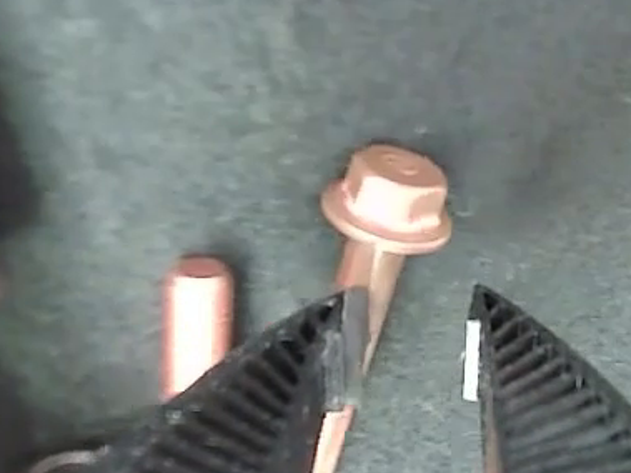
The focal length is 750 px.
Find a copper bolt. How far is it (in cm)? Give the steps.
Pixel: (197, 295)
Opposite edges: (165, 326), (230, 326)
Span in pixels = 230 - 165 = 65 px
Actual span: about 1.1 cm
Distance = focal length * actual span / span in pixels = 750 * 1.1 / 65 = 12.7 cm
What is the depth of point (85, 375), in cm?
13.6
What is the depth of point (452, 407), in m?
0.175
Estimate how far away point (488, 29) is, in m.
0.131
